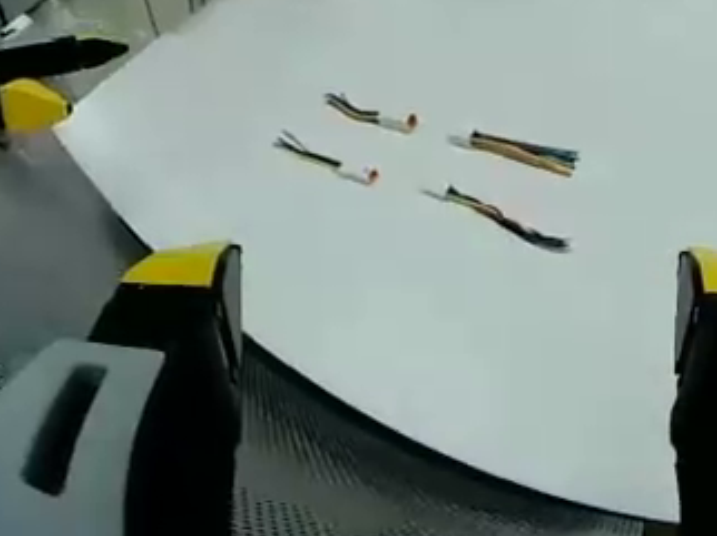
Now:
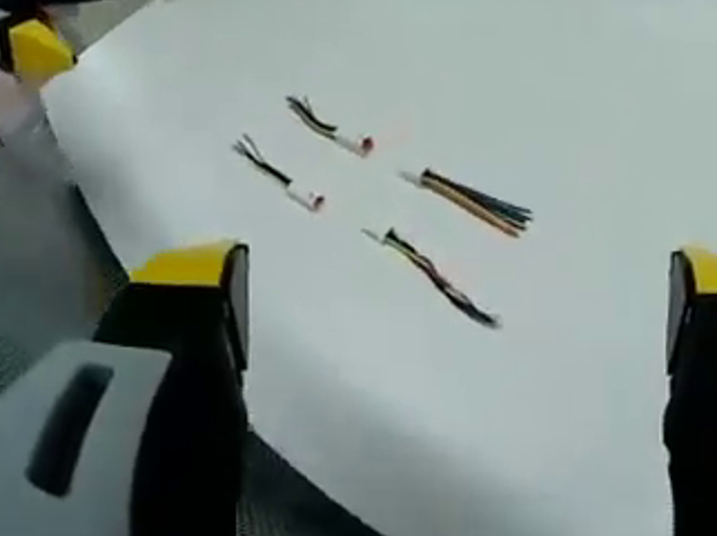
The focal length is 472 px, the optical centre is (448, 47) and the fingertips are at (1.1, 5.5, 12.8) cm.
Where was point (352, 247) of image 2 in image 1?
[412, 207]
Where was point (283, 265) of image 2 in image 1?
[345, 235]
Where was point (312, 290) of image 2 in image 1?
[379, 251]
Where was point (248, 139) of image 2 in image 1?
[288, 134]
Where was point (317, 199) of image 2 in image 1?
[371, 173]
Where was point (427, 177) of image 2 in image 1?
[476, 138]
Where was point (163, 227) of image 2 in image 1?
[201, 225]
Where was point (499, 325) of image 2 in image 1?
[570, 248]
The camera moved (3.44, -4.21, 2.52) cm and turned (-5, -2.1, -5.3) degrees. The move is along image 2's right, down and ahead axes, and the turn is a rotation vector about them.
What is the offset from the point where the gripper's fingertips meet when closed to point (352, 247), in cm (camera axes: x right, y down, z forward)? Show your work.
Same point in image 1: (412, 207)
Lens distortion: too large to triangulate
Estimated depth ≈ 23.4 cm
Right of the camera ≈ -5.1 cm
Down from the camera ≈ 10.8 cm
From the fingertips = (right, down, depth) - fingertips = (-5.1, 10.8, 23.4) - (1.1, 5.5, 12.8) = (-6.2, 5.3, 10.6) cm
Between the fingers? no
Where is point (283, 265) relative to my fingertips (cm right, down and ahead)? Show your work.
Same point in image 1: (345, 235)
Lens distortion: too large to triangulate
Estimated depth ≈ 22.9 cm
Right of the camera ≈ -9.1 cm
Down from the camera ≈ 12.1 cm
From the fingertips = (right, down, depth) - fingertips = (-9.1, 12.1, 22.9) - (1.1, 5.5, 12.8) = (-10.2, 6.6, 10.1) cm
Between the fingers? no
